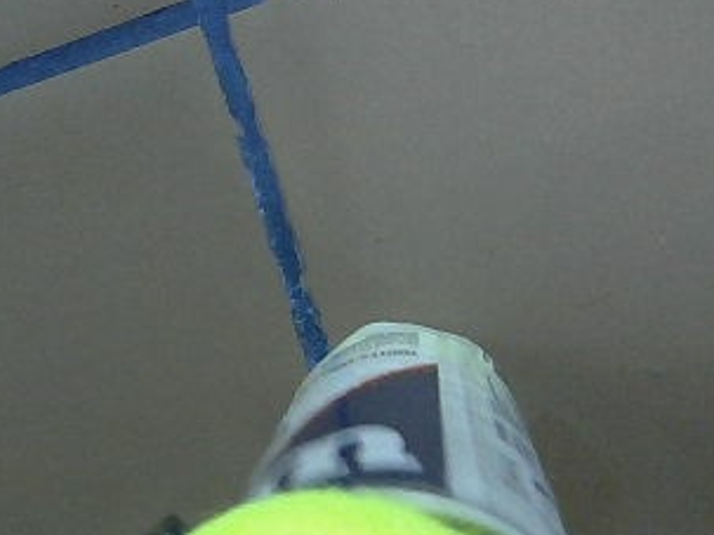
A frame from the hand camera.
**Question:** how far away is the surface at column 604, row 524 from the camera in this shot
**Answer:** 39.2cm

**Question:** Camera distance of the surface at column 147, row 531?
**Answer:** 40.6cm

**Question:** From the viewpoint of this shot, is the surface at column 192, row 352 under 20cm away? True or false?
**Answer:** false

**Question:** What's the depth to the surface at column 338, row 189?
**Answer:** 38.4cm

**Question:** Judge whether the surface at column 514, row 53 lies more than 20cm away from the camera. True or false?
**Answer:** true

**Question:** how far away is the surface at column 562, row 397 from the surface at column 514, row 53
**Answer:** 11.8cm

**Question:** Tell me the distance between the camera and the surface at column 43, row 439.
**Answer:** 40.5cm

**Question:** Tell me how far into the scene the surface at column 562, row 397 sits, measured from the camera.
**Answer:** 38.7cm

